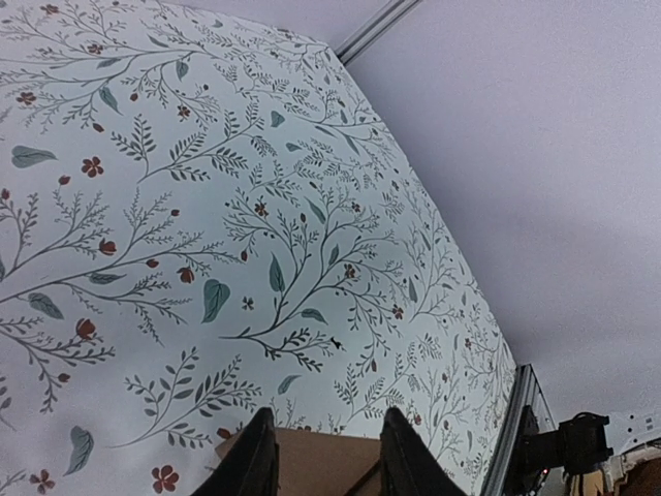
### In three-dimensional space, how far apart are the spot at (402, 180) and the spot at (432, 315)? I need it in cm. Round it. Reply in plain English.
The spot at (402, 180) and the spot at (432, 315) are 22cm apart.

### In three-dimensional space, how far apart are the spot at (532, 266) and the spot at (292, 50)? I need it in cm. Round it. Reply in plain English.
The spot at (532, 266) and the spot at (292, 50) are 54cm apart.

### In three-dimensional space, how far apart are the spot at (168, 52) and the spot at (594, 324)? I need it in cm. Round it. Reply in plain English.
The spot at (168, 52) and the spot at (594, 324) are 77cm apart.

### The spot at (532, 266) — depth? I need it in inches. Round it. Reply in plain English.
The distance from the camera to the spot at (532, 266) is 22in.

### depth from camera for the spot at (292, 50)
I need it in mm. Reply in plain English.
The spot at (292, 50) appears at a camera distance of 483mm.

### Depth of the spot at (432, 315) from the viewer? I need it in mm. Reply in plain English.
Along the camera's viewing axis, the spot at (432, 315) is 416mm out.

